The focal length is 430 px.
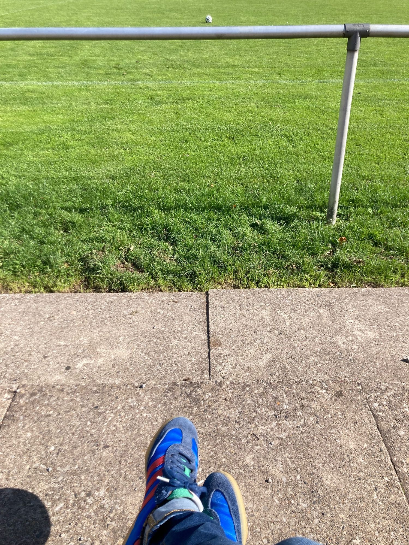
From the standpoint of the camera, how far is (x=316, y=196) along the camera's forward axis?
13.0ft

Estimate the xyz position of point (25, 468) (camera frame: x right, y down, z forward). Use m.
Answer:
(-0.74, 0.81, 1.81)

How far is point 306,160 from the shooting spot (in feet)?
16.1

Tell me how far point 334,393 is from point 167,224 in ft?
6.57

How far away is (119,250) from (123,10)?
2098cm

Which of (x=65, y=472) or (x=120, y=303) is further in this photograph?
(x=120, y=303)

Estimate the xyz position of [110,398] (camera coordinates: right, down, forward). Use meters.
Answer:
(-0.46, 0.61, 2.10)

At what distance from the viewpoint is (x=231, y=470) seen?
5.88 feet

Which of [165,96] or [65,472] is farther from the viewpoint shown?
[165,96]

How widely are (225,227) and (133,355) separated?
159cm

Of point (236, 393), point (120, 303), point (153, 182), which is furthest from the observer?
point (153, 182)

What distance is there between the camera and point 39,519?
1.63 m

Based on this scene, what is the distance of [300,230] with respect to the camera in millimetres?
3461

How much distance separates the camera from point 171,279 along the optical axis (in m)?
3.03

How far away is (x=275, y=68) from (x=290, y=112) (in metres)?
3.82

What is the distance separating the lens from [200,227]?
3557 millimetres

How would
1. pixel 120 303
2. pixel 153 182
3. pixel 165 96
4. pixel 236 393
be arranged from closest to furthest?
pixel 236 393
pixel 120 303
pixel 153 182
pixel 165 96

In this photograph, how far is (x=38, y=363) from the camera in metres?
2.30

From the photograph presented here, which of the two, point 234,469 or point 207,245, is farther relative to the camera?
point 207,245

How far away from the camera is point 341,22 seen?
15.9 metres

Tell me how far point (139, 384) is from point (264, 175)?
9.75 ft

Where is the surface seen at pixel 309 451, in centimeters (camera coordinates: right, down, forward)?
(45, 77, 185)

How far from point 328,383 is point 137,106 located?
5997 mm
